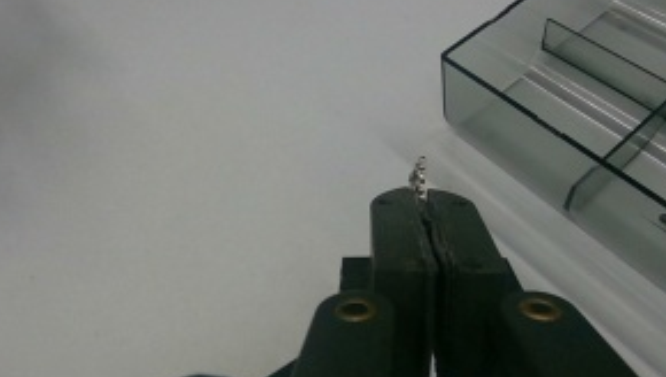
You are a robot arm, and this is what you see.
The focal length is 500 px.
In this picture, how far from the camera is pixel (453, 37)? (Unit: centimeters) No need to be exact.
24
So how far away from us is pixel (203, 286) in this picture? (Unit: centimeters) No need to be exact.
19
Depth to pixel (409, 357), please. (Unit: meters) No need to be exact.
0.08
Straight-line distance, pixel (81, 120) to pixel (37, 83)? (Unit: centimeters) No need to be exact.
5
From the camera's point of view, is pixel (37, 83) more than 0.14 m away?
yes
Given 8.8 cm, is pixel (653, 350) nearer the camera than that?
no
